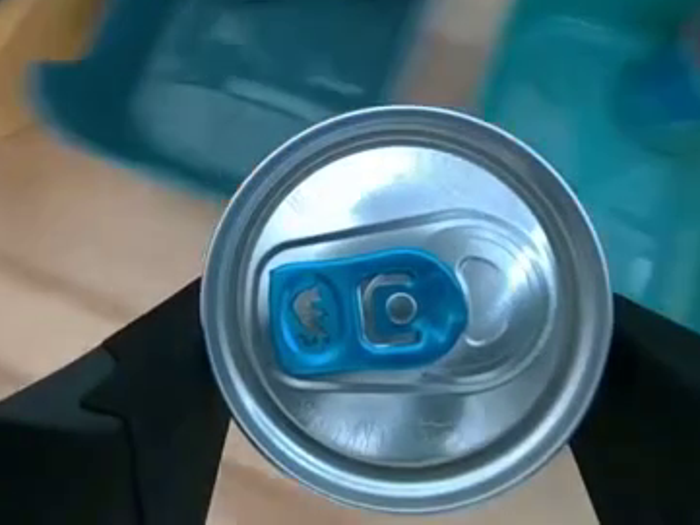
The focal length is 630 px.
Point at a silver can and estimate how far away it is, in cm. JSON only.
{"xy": [404, 293], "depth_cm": 8.2}
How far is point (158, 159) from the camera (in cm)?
32.1
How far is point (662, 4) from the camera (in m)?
0.290
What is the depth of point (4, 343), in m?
0.312
